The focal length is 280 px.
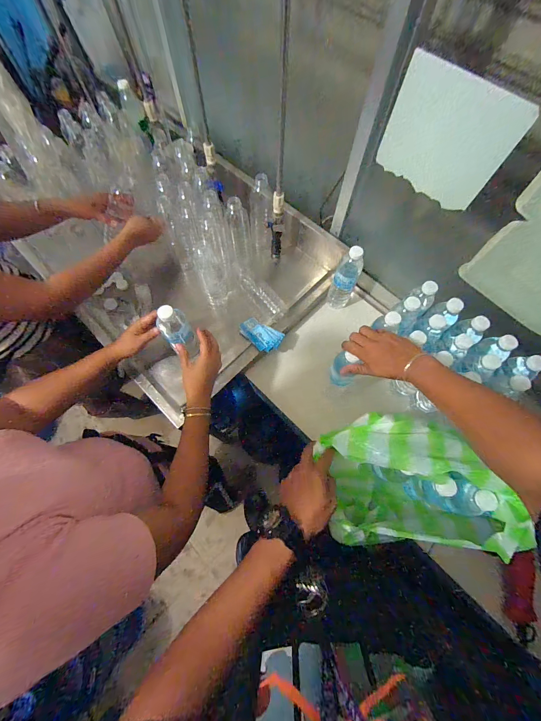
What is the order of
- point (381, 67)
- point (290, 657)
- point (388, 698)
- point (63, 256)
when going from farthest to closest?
point (63, 256)
point (381, 67)
point (290, 657)
point (388, 698)

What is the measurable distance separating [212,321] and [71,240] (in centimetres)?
51.6

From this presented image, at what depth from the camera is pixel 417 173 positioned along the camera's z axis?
0.524m

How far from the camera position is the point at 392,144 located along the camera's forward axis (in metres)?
0.521

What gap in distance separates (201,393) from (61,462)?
244mm

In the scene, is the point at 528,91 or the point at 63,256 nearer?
the point at 528,91

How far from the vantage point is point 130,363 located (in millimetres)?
699

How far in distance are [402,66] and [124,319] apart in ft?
2.506

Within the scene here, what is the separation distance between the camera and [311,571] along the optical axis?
368 millimetres

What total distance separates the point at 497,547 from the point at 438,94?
0.699m

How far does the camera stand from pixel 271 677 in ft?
0.830

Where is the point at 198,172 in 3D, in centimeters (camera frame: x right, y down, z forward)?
(-17.5, -45.8, 68.0)

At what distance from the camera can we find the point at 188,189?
0.668 metres

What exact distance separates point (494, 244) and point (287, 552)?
2.052 feet

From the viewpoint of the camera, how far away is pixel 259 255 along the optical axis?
0.853 meters

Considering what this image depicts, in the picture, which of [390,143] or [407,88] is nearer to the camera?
[407,88]

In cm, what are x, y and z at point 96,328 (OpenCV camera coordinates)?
(-45.5, -8.5, 73.0)

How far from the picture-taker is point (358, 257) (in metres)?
0.646

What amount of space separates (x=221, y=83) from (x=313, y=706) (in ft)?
3.600

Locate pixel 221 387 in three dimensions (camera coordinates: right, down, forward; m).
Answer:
(-0.118, 0.065, 0.680)

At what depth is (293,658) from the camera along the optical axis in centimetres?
27.1

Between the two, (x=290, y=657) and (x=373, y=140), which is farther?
(x=373, y=140)

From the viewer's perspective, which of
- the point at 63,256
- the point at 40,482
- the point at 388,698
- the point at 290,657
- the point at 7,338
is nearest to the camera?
the point at 388,698
